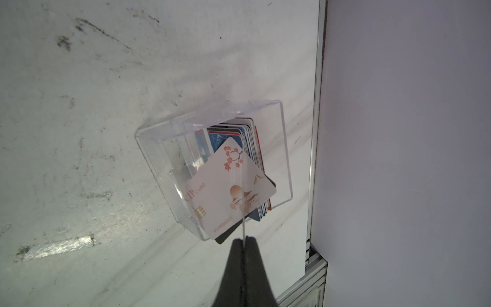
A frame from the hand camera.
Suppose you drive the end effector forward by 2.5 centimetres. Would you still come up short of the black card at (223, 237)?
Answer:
yes
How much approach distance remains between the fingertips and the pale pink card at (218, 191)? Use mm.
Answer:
Around 55 millimetres forward.
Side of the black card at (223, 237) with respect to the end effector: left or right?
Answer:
Left!
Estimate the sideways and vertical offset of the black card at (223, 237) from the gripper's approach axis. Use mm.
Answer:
The gripper should go 19 millimetres left and 53 millimetres down.
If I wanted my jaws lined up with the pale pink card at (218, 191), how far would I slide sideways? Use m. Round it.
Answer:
Looks like 0.02 metres left.
